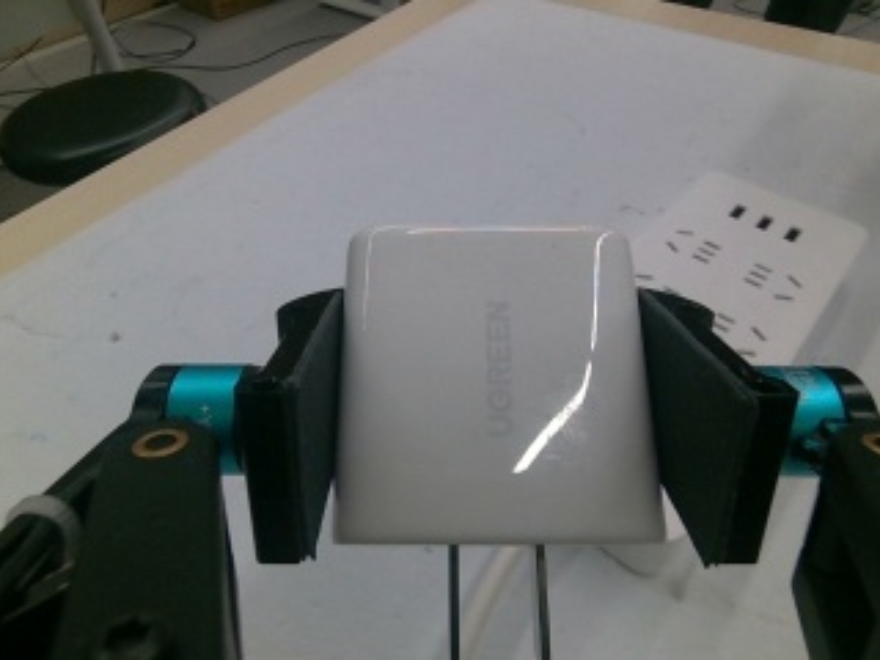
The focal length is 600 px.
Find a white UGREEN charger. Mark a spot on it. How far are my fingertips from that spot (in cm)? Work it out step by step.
Where the fingertips would meet: at (485, 369), depth ~ 11.4 cm
White UGREEN charger: at (496, 438), depth ~ 9.3 cm
Ahead = object depth - fingertip depth = 9.3 - 11.4 = -2.1 cm
Right of the fingertips ~ 0.0 cm
Down from the fingertips ~ 1.0 cm
Straight-line distance = sqrt(ahead**2 + right**2 + down**2) = sqrt((-2.1)**2 + 0.0**2 + 1.0**2) = 2.3 cm
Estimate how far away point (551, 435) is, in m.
0.093
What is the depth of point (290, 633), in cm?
20.3
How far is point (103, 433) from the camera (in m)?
0.258
